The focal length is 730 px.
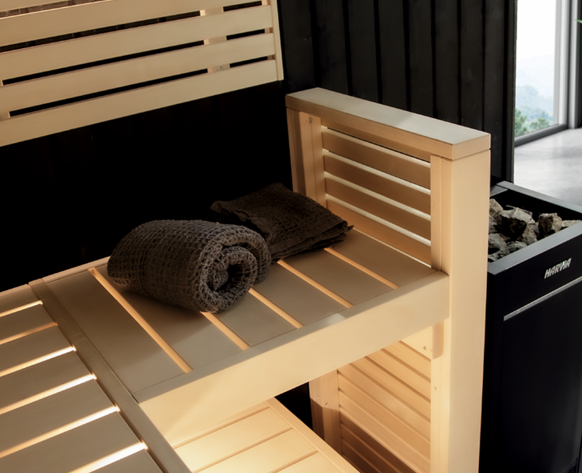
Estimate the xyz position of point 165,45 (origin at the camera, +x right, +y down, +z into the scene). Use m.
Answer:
(-0.26, -0.39, 1.49)

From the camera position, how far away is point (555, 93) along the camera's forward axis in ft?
14.0

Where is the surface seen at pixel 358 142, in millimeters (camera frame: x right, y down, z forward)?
(147, -204, 1588)

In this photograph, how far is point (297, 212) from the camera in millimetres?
1525

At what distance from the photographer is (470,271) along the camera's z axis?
1.42 metres

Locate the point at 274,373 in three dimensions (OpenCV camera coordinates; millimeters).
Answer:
(-27, 229, 1209)

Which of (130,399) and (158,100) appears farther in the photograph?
(158,100)

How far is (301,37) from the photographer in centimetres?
169

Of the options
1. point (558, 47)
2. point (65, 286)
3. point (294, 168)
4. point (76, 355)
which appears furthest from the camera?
point (558, 47)

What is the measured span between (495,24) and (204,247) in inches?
47.7

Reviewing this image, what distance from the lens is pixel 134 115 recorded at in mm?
1534

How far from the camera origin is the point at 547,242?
1.60 metres

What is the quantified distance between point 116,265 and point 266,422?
2.22 ft

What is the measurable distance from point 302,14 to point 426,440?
1.01 metres

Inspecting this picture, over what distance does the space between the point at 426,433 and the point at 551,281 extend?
0.44 metres

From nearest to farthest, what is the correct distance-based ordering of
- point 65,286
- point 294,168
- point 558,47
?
point 65,286 → point 294,168 → point 558,47

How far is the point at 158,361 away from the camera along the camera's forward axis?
1.18m

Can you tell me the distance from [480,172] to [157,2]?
0.72m

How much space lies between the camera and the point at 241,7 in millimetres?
1623

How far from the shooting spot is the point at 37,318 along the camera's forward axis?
1353 millimetres

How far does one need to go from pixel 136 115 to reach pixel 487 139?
718 millimetres

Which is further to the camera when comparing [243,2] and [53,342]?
[243,2]

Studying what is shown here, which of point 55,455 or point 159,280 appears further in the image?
point 159,280
